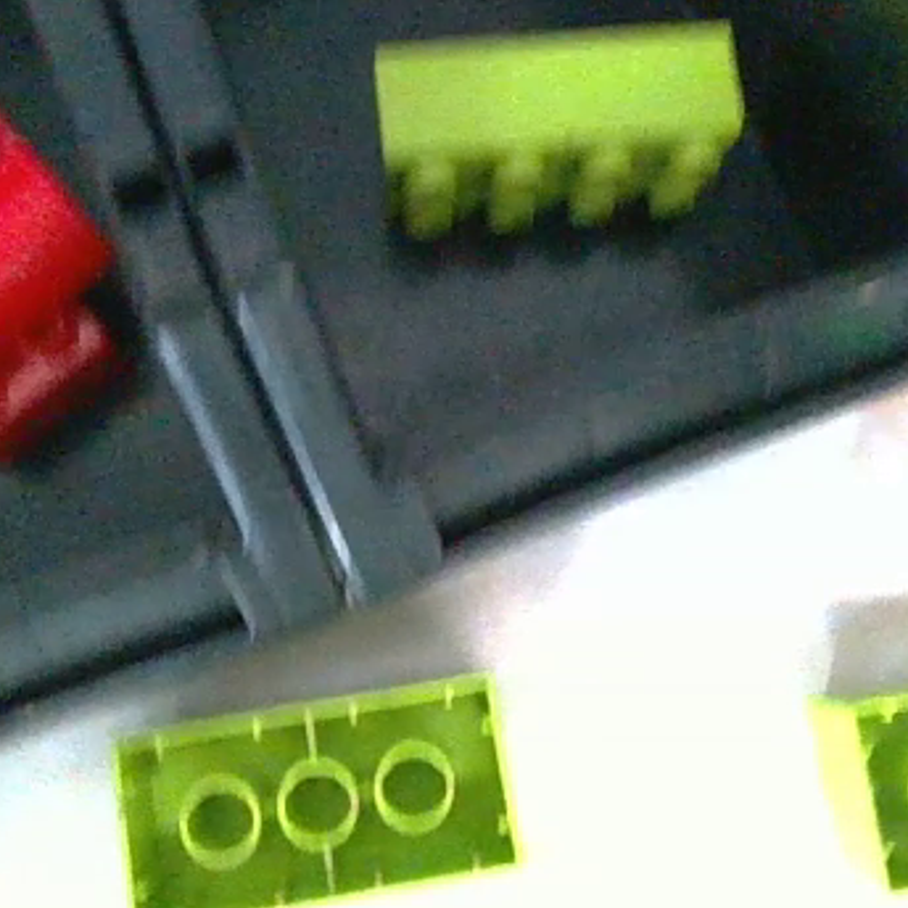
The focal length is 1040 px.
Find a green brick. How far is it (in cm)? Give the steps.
Position in the image: (360, 793)
Edges: (124, 835), (501, 766)
Apparent span = √((501 − 124)² + (835 − 766)²) = 383 px
Physical span ≈ 6.2 cm
Depth = focal length × physical span / apparent span = 1040 × 6.2 / 383 = 16.8 cm
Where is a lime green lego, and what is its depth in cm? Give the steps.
Position in the image: (589, 120)
Edges: (380, 143), (744, 115)
Apparent span = √((744 − 380)² + (143 − 115)²) = 365 px
Physical span ≈ 6.4 cm
Depth = focal length × physical span / apparent span = 1040 × 6.4 / 365 = 18.2 cm
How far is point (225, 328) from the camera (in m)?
0.131
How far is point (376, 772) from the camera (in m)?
0.174
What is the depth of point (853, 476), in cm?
20.6
